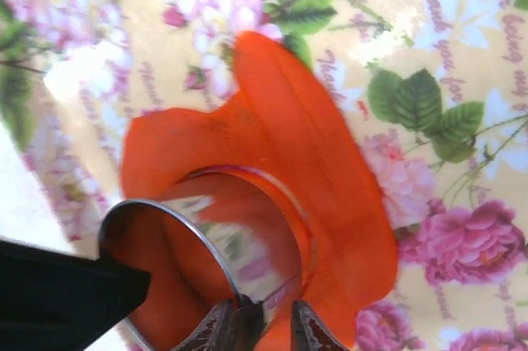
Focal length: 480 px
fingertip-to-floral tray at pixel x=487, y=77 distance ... 94 mm
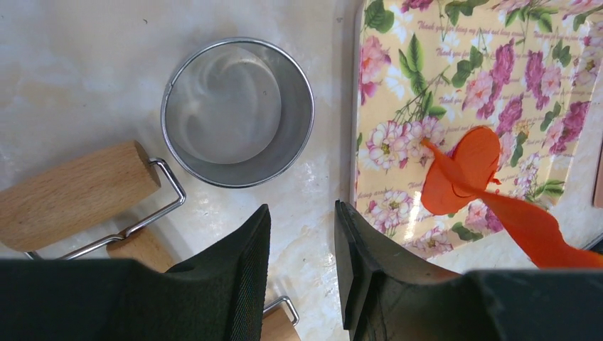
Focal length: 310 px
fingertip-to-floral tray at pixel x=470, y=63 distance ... 188 mm
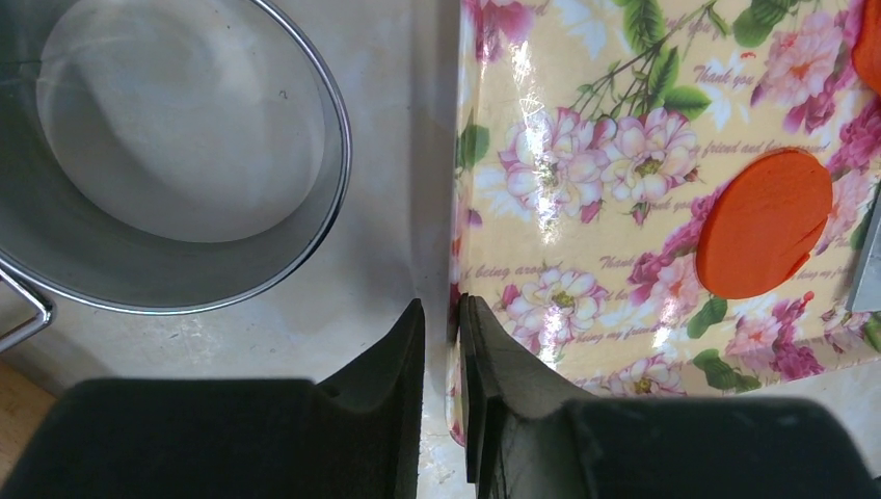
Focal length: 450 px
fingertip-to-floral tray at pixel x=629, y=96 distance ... 89 mm
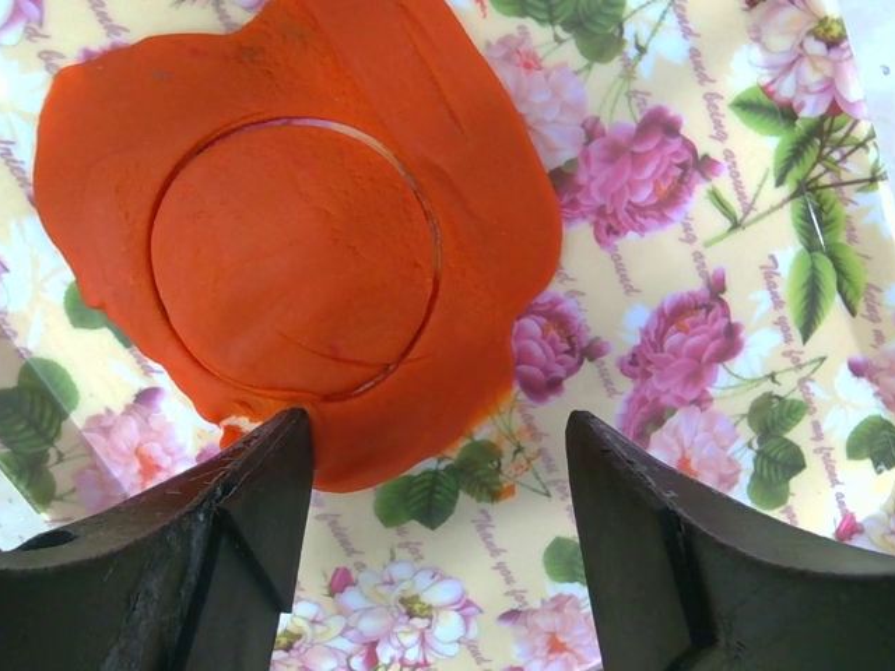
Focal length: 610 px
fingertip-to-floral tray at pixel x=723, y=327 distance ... 80 mm
